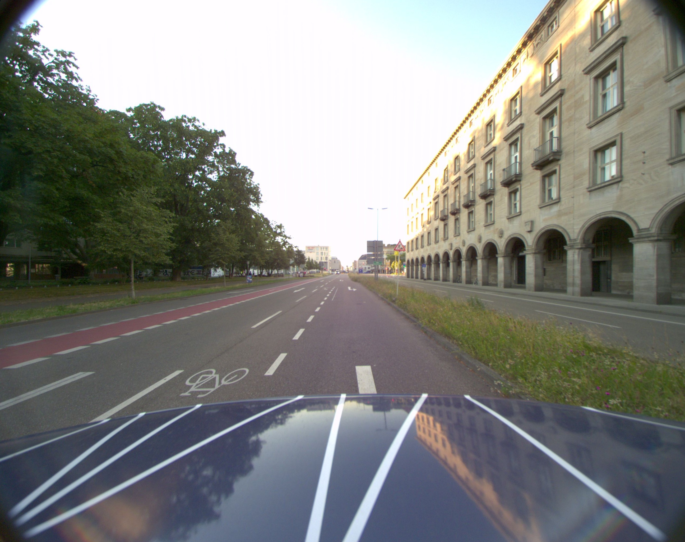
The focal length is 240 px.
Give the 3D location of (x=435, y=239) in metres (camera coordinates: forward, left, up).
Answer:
(39.86, -15.13, 5.71)

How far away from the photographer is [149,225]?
14.3 metres

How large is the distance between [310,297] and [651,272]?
1747cm

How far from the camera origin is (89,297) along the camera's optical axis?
15486mm

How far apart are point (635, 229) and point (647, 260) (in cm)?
168

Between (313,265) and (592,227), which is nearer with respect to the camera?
(592,227)

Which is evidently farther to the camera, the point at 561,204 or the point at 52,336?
the point at 561,204

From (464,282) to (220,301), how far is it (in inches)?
1076

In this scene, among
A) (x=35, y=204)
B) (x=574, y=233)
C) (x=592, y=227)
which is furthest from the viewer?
(x=574, y=233)

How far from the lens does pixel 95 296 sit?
15.9 m

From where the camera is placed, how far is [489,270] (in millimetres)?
30724

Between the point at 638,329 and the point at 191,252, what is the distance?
99.2 ft

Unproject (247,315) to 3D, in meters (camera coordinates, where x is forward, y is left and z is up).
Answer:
(9.75, 3.92, -1.67)

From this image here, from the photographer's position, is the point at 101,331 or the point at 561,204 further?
the point at 561,204

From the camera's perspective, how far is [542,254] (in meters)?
18.6

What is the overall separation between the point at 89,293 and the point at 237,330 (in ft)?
54.7

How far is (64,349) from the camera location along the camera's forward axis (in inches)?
221

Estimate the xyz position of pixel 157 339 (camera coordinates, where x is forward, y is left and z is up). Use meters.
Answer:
(6.33, 4.90, -1.73)

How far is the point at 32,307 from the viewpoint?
12.0 m

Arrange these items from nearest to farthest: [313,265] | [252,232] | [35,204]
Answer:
[35,204]
[252,232]
[313,265]

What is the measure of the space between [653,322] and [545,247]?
15.5 meters

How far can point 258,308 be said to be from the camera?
11502 millimetres

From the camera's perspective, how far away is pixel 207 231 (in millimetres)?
25334
